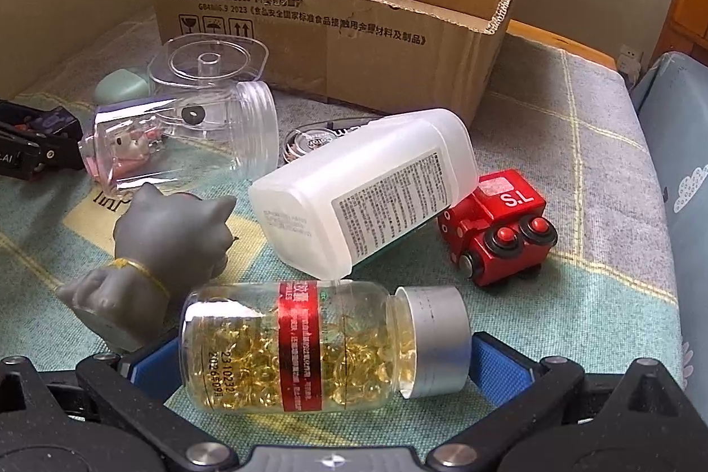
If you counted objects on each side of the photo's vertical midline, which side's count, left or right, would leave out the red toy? left
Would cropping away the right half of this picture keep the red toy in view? no
